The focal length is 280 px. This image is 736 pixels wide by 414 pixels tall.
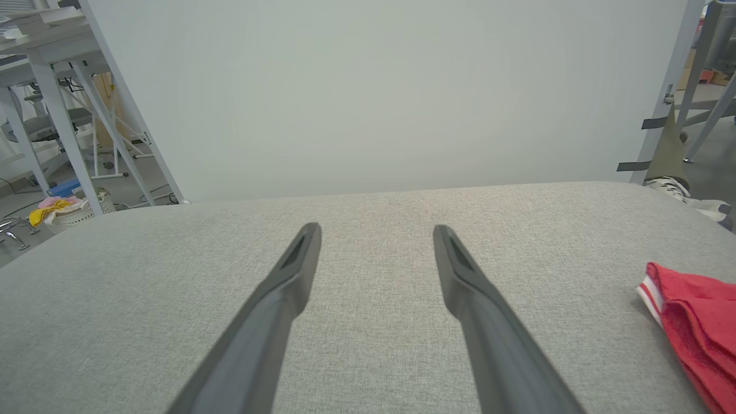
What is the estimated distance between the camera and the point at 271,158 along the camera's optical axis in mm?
737

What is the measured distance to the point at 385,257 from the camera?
1.017 feet

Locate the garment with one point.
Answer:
(699, 325)

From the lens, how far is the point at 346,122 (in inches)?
25.60

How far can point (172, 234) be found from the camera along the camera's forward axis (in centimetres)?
41.6

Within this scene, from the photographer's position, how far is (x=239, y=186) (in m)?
0.800

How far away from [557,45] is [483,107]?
0.161 meters

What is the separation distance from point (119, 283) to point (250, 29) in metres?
0.526

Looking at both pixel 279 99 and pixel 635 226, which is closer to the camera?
pixel 635 226

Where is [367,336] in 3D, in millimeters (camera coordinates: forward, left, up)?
(232, -1, -108)

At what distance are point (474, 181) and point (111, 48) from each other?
0.929 meters

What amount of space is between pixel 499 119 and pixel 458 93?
4.14 inches

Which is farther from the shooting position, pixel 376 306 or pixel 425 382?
pixel 376 306

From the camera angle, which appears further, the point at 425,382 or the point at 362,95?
the point at 362,95

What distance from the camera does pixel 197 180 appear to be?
0.819 meters

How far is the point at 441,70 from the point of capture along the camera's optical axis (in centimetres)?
56.1

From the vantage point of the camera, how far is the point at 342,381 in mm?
204

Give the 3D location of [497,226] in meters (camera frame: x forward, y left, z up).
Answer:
(0.339, -0.159, -0.025)
